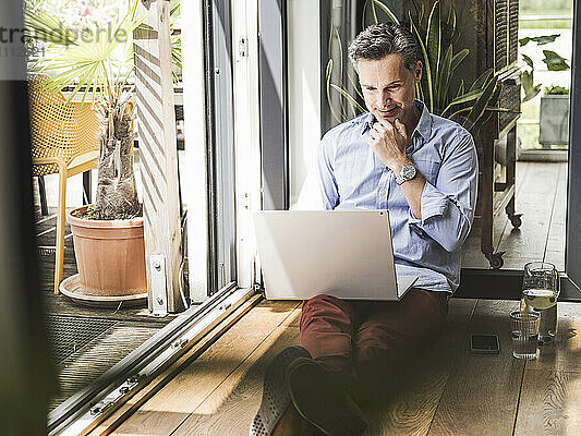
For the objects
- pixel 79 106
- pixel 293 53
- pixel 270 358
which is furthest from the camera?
pixel 293 53

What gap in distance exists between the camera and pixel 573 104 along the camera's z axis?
334 cm

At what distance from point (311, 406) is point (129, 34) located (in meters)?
1.39

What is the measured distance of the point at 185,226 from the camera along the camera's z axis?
3.48m

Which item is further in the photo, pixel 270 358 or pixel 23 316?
pixel 270 358

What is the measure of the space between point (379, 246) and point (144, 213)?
960 mm

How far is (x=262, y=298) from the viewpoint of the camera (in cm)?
370

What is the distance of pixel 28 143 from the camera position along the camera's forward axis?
1.99 metres

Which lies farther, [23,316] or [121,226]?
[121,226]

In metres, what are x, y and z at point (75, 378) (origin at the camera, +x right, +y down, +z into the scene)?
(-0.64, 0.48, 2.52)

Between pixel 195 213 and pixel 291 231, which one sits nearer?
pixel 291 231

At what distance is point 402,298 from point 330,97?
0.99 metres

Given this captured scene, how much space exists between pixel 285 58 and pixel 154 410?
5.59 feet

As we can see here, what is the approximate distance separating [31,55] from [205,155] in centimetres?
146

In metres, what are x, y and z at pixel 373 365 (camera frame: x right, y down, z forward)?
(0.25, 0.44, 2.54)

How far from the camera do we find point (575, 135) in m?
3.35

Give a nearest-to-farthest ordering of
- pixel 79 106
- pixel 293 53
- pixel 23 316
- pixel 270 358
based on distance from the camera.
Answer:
pixel 23 316, pixel 79 106, pixel 270 358, pixel 293 53

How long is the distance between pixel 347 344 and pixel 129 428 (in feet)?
2.21

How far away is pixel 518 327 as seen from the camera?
9.74 feet

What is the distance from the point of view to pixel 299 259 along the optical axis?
112 inches

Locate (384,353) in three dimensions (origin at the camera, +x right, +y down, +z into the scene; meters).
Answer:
(0.29, 0.42, 2.60)

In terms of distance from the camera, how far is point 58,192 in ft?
7.61

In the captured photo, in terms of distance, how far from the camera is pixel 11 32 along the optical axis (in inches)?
76.3
